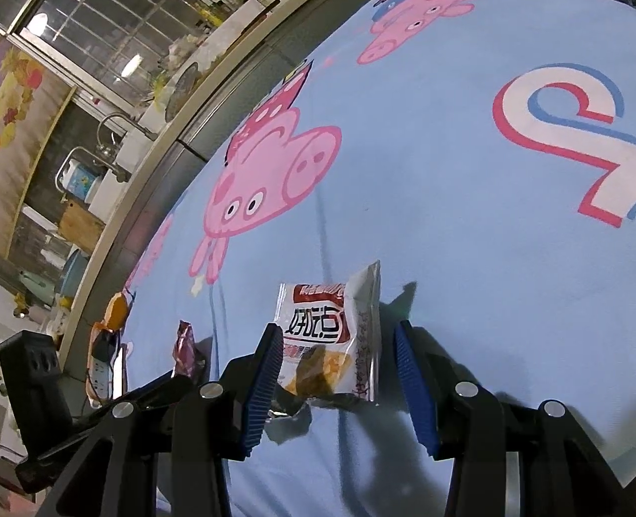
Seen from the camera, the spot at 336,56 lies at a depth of 34 cm.
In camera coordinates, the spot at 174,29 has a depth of 111 cm.
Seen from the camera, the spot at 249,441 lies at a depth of 7 cm.
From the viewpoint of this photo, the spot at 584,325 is 7 cm away.
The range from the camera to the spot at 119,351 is 45 cm.
